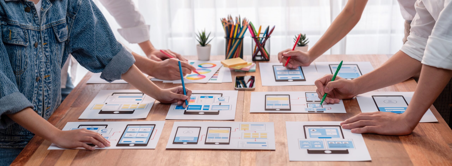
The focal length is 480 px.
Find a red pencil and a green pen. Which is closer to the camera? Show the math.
Red pencil: at (173, 57), depth ≈ 170.8 cm
Green pen: at (332, 80), depth ≈ 140.7 cm
Comparison: 140.7 < 170.8
Answer: green pen
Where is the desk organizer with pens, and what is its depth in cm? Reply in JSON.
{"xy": [259, 50], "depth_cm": 174.3}
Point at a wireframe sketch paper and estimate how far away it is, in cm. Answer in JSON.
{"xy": [122, 133], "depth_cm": 124.5}
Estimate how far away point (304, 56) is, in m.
1.641
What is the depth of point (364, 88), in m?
1.399
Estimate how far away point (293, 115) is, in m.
1.306
